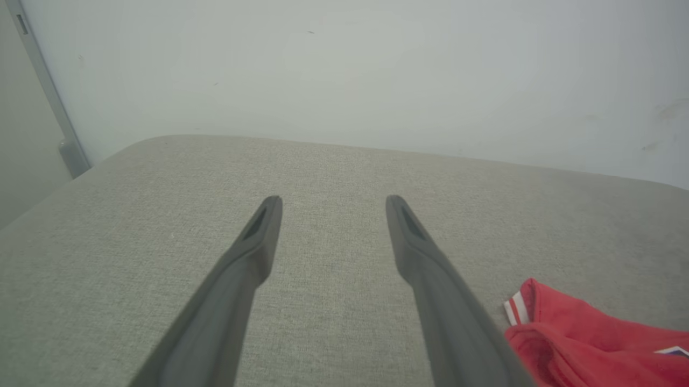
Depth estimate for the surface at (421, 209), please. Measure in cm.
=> roughly 31.4 cm
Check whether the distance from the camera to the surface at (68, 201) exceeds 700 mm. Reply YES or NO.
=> NO
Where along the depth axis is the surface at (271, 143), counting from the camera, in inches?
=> roughly 18.1 in
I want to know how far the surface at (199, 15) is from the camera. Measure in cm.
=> roughly 51.6 cm
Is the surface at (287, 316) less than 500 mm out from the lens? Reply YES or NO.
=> YES
